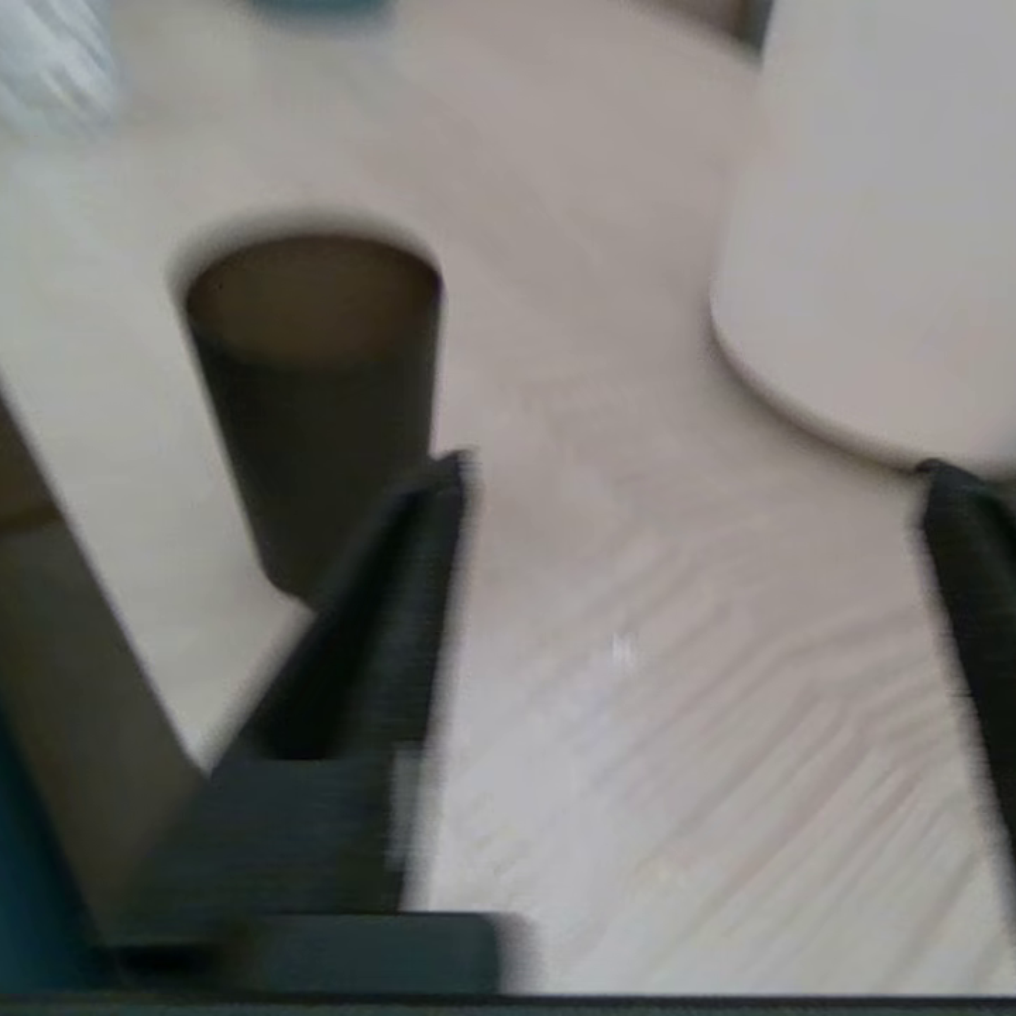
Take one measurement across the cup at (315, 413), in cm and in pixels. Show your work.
True span ~ 6.5 cm
Edges: (224, 441), (434, 377)
Span in the image = sqrt((434 - 224)**2 + (441 - 377)**2) = 220 px
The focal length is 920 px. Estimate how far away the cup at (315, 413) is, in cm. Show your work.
Distance = focal length * true span / span in the image = 920 * 6.5 / 220 = 27.2 cm
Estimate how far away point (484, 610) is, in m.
0.337
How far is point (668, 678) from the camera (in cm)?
32.7
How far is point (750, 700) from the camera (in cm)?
32.4
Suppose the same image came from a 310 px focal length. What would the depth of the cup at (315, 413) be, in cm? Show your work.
Distance = focal length * true span / span in the image = 310 * 6.5 / 220 = 9.2 cm
